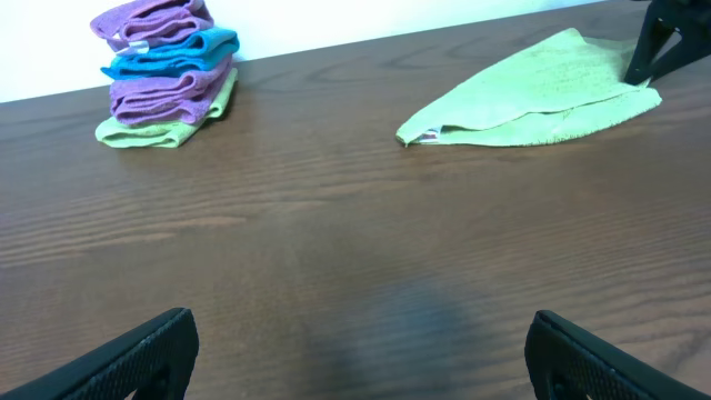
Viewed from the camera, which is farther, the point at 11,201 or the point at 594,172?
the point at 11,201

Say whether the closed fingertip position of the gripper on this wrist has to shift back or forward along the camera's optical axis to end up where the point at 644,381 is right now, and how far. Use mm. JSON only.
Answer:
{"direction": "back", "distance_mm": 36}

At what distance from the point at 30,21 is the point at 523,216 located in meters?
0.668

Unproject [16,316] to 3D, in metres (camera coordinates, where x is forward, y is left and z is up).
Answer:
(0.266, 0.255, -0.086)

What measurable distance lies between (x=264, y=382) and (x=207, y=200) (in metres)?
0.187

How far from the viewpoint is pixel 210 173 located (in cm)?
36.9

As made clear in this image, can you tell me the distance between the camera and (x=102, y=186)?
14.56 inches

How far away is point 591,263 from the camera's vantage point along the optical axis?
0.850 feet

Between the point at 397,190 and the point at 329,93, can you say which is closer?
the point at 397,190

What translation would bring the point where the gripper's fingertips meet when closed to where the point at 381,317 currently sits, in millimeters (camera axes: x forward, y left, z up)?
(148, -17, -45)

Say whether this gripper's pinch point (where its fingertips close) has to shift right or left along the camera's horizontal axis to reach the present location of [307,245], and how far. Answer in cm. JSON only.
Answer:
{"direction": "left", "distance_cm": 4.0}

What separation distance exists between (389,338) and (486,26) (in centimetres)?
55.1

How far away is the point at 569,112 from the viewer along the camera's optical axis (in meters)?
0.374

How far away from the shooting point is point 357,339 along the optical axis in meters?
0.234

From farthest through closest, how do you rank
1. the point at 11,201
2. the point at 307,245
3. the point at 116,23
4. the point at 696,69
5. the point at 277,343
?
the point at 696,69, the point at 116,23, the point at 11,201, the point at 307,245, the point at 277,343

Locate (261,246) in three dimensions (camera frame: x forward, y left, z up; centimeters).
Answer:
(29.6, 7.9, -3.7)

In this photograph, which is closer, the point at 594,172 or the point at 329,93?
the point at 594,172

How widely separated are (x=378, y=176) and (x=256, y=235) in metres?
0.125

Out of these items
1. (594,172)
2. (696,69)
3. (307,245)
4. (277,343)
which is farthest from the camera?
(696,69)

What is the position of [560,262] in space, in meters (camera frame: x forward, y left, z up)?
(0.262, -0.148, -0.045)

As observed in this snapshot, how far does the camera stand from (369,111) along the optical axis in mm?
430

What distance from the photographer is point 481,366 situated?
0.708 ft

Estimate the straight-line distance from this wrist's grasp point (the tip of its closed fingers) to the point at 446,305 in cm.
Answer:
16.7

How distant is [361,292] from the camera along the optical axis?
25.8cm

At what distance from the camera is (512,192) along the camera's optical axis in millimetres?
316

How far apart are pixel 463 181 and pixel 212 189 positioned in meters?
0.240

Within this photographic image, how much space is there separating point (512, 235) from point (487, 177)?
0.228 ft
